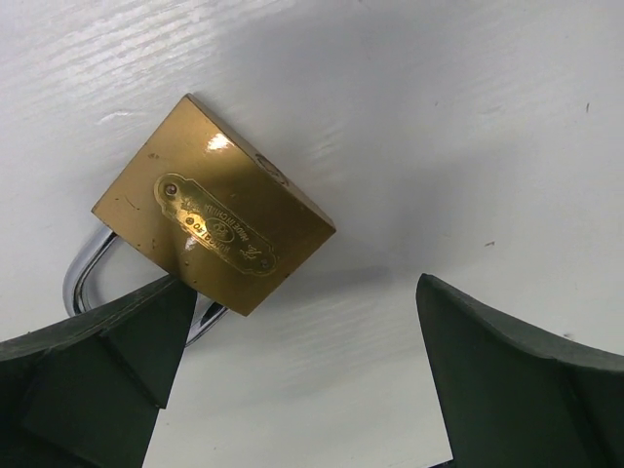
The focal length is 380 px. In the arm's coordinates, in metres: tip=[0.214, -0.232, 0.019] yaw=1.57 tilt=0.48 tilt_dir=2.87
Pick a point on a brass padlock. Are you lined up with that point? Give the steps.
Brass padlock: pixel (198, 202)
Spot straight below the gripper: (302, 267)
Offset right in the picture ≈ -0.035 m
Offset up in the picture ≈ 0.036 m
Picture right, in the arm's axes = (cos(yaw), sin(yaw)) = (cos(1.57), sin(1.57)) = (0.001, 1.000)
Picture up, in the arm's axes = (-sin(yaw), cos(yaw)) = (-1.000, 0.001)
Move = offset right · picture right + offset up · picture up = -0.035 · (0.001, 1.000) + 0.036 · (-1.000, 0.001) = (-0.036, -0.035) m
Target = tip + move = (0.214, -0.232) + (-0.036, -0.035) = (0.178, -0.267) m
Length of the move = √((-0.036)² + (-0.035)²) = 0.050 m
Lined up (within 0.02 m)? 0.050 ≥ 0.02, so no
